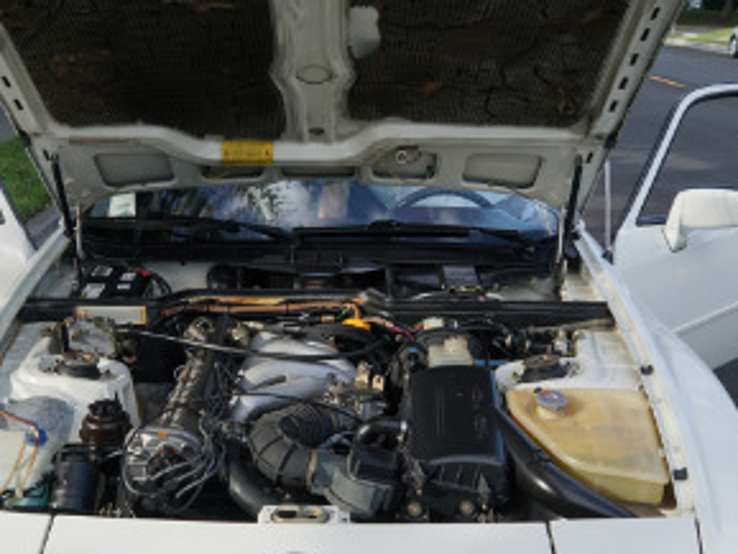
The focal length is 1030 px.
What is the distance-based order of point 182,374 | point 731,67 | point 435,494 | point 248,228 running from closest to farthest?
point 435,494
point 182,374
point 248,228
point 731,67

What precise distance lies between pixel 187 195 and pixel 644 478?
2055 millimetres

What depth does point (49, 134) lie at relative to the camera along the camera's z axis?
3.49m

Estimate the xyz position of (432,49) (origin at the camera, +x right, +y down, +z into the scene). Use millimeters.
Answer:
(190, -686, 3213)

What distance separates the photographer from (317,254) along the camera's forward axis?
363 cm

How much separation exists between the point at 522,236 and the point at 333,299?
85 cm

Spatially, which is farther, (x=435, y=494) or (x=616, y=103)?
(x=616, y=103)

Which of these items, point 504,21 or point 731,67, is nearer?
point 504,21

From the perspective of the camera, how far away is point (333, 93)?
3.36m

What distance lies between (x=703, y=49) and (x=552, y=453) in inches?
1452

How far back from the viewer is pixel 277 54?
10.5 feet

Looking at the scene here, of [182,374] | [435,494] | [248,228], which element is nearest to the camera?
[435,494]

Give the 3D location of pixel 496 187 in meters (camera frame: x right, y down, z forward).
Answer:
(0.46, -0.32, 3.79)

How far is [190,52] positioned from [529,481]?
5.53 ft

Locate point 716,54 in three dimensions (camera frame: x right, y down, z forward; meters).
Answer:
(10.84, -6.90, 33.62)

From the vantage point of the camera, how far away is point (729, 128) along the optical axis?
14.8 m

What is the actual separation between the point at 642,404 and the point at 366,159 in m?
1.40

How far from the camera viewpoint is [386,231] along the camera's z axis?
146 inches

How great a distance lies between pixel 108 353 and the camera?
313 centimetres

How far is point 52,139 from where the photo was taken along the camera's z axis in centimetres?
351

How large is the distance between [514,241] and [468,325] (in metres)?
0.64

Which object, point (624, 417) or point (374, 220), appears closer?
point (624, 417)

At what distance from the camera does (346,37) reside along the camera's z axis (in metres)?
3.10
